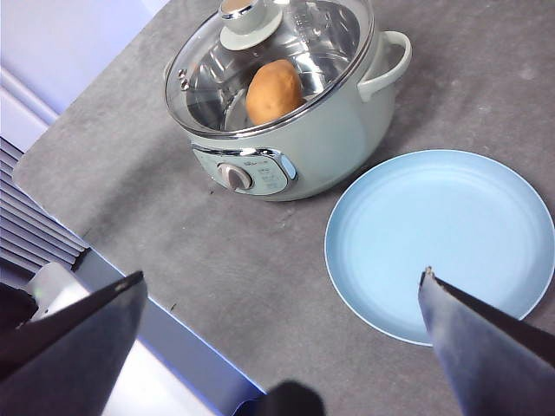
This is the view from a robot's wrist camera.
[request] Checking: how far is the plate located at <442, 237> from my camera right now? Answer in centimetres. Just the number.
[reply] 38.2
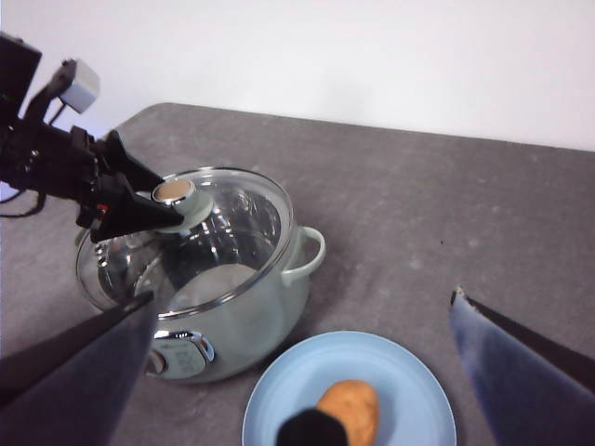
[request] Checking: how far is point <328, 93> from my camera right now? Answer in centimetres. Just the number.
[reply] 86.3
